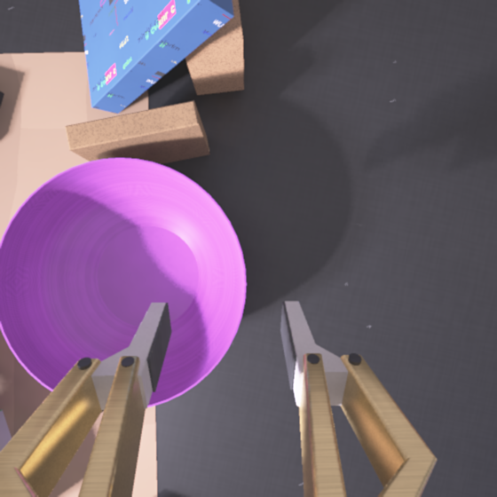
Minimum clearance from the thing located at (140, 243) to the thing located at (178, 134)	1 centimeter
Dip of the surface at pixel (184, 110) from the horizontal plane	0 degrees
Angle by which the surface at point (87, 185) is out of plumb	22 degrees
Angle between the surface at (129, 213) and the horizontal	36 degrees
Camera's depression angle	89 degrees
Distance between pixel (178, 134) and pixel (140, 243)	9 centimeters
